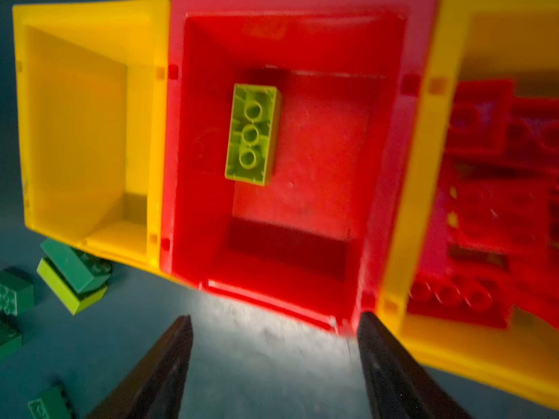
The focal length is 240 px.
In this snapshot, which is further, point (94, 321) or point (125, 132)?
point (94, 321)

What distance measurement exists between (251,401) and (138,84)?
0.998 ft

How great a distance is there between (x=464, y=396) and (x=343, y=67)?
0.790ft

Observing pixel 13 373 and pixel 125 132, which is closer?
pixel 125 132

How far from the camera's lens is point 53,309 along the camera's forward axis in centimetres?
29.5

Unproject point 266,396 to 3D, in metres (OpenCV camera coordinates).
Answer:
(-0.013, 0.168, 0.238)

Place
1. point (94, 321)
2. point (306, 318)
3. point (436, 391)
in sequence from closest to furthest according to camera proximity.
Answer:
point (436, 391)
point (306, 318)
point (94, 321)

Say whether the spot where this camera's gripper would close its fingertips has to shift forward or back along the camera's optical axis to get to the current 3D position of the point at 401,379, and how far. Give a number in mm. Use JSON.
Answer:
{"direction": "back", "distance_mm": 28}

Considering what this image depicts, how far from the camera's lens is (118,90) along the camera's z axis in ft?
0.639

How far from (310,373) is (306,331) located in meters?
0.038

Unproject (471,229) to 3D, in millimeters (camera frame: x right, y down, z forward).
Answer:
(102, 10, 133)

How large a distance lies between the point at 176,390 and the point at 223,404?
214mm

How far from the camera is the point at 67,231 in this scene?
0.588 ft

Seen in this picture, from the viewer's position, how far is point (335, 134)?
0.559 ft

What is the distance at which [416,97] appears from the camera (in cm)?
9.4

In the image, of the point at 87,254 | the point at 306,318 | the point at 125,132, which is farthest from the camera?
the point at 87,254

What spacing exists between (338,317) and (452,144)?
0.110 metres

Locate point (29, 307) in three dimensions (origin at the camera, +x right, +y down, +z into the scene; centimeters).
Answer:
(-32.8, 12.0, 29.6)

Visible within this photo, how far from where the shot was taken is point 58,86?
0.512 ft

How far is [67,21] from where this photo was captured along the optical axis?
131 millimetres

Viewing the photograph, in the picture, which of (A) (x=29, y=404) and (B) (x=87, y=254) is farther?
(A) (x=29, y=404)

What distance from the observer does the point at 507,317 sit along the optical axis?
152 mm

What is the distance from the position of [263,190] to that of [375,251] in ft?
0.345

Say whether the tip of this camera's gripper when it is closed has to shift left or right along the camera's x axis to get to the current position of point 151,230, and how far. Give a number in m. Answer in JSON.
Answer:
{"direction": "left", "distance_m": 0.069}

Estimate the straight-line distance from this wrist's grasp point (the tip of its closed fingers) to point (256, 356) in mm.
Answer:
160

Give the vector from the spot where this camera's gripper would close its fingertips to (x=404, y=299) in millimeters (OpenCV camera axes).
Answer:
(61, -7, 13)

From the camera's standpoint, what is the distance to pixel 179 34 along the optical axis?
11.0 cm
